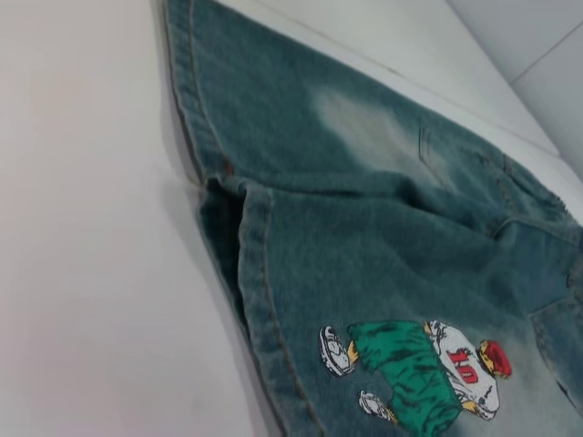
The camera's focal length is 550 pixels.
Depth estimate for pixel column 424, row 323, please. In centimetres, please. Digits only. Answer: 28.5
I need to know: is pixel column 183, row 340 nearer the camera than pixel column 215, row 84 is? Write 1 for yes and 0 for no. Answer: 1
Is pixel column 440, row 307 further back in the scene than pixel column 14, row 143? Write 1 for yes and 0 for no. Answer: 1
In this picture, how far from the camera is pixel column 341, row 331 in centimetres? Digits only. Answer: 24.0
